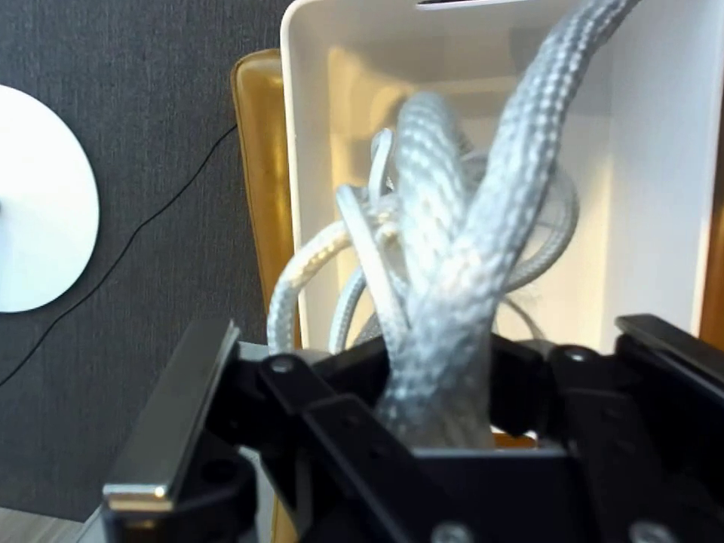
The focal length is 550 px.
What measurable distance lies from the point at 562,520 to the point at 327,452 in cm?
3.6

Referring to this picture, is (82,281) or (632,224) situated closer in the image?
(632,224)

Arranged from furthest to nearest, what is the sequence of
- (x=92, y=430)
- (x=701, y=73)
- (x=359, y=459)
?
(x=92, y=430) > (x=701, y=73) > (x=359, y=459)

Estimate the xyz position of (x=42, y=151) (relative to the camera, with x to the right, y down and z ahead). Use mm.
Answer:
(-792, -297, 1321)

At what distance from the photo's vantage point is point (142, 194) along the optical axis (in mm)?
1331

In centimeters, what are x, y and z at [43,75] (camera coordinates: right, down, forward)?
(-77.7, -47.8, 130.0)

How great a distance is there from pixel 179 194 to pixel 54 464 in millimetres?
866

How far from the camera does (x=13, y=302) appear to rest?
1411 millimetres

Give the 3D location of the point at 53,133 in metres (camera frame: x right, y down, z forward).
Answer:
(-0.758, -0.338, 1.310)

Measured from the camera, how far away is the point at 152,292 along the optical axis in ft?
4.519

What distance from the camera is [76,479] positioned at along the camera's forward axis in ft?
4.949

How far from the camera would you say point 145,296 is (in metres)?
1.381

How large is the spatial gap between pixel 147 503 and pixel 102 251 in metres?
1.437

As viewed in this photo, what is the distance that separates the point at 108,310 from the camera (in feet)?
4.588

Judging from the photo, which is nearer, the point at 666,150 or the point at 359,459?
the point at 359,459

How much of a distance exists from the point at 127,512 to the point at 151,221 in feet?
4.472

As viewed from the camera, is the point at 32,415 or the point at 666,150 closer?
the point at 666,150

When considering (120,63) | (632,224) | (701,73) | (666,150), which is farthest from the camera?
(120,63)

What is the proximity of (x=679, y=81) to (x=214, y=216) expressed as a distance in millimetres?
1083

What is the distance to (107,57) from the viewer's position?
128.0 cm

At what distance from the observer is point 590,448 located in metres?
0.091

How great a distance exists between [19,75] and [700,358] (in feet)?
5.162

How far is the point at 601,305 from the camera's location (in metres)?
0.572
